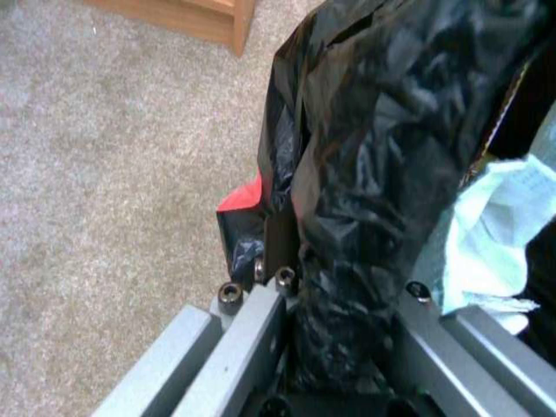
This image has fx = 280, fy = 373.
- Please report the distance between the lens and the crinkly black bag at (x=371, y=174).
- 0.061 metres
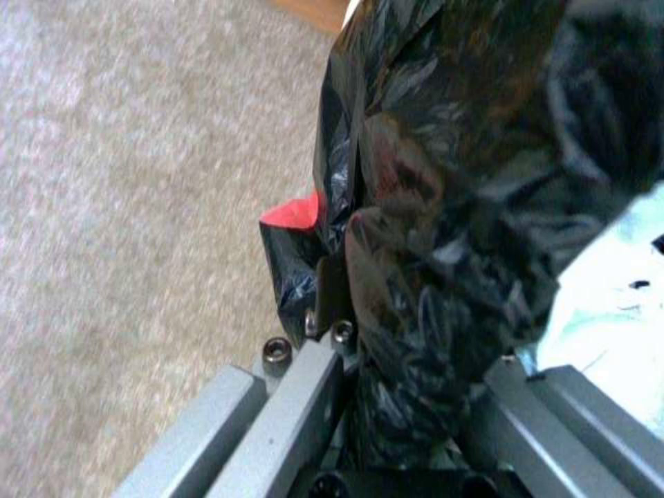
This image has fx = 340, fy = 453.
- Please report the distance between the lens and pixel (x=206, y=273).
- 0.326 metres
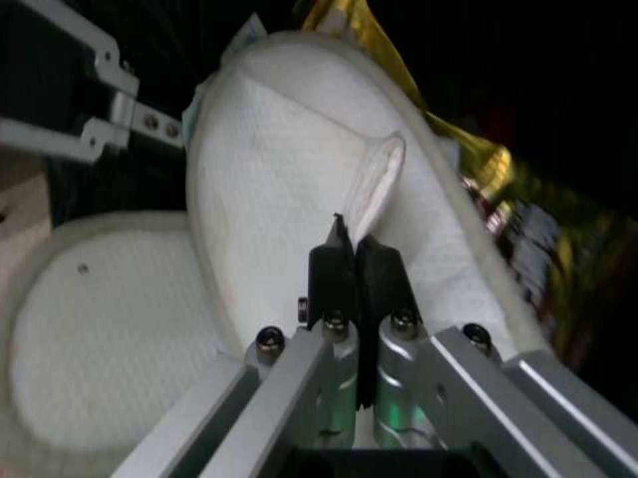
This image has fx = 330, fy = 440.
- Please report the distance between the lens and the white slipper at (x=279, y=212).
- 0.156 metres
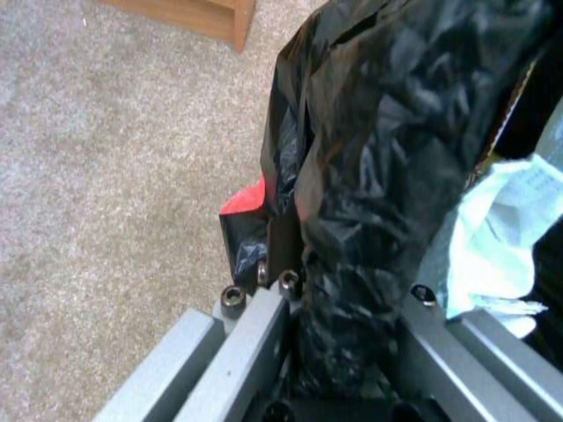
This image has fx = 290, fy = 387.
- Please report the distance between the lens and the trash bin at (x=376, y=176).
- 0.062 metres
